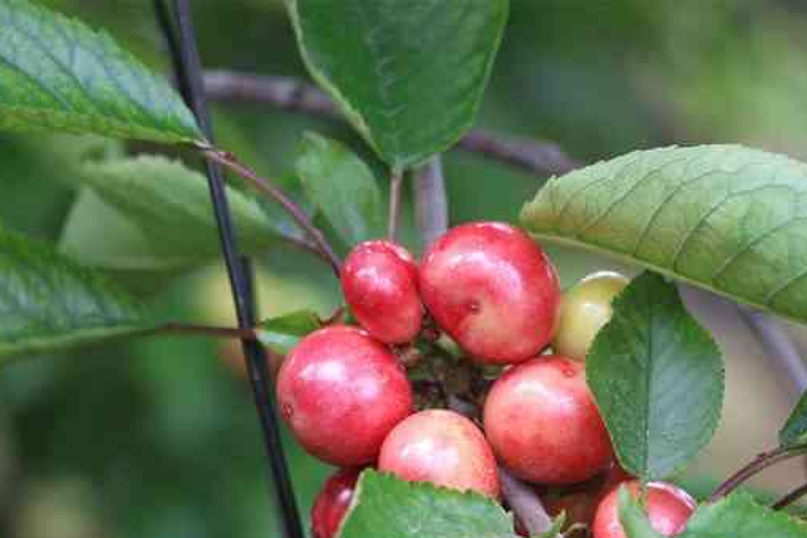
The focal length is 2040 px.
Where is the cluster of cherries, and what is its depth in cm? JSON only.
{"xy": [515, 409], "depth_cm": 28.3}
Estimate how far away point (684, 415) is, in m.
0.29
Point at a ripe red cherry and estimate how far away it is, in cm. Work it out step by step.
Position in the image: (491, 291)
Edges: (442, 236), (541, 348)
Span in pixels = √((541 - 442)² + (348 - 236)²) = 149 px
Actual span ≈ 2.1 cm
Distance = focal length · actual span / span in pixels = 2040 · 2.1 / 149 = 28.8 cm
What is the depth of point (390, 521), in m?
0.25
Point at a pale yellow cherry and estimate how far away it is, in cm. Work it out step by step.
Position in the image: (586, 312)
Edges: (562, 355), (609, 271)
Span in pixels = √((609 - 562)² + (355 - 271)²) = 96 px
Actual span ≈ 1.4 cm
Distance = focal length · actual span / span in pixels = 2040 · 1.4 / 96 = 29.8 cm
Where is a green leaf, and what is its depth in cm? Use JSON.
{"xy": [787, 250], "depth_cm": 26.1}
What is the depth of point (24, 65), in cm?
28.5
